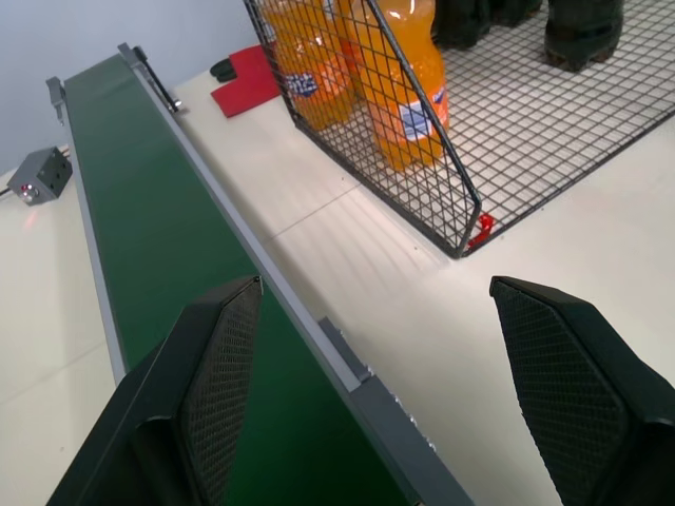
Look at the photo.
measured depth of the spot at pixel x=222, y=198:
0.281 m
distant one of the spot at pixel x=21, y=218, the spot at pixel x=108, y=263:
the spot at pixel x=21, y=218
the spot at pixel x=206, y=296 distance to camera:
0.085 m
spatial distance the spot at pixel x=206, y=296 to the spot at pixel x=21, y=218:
0.541 m
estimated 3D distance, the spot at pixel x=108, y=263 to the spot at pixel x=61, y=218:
0.275 m
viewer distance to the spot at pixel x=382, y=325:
0.264 m
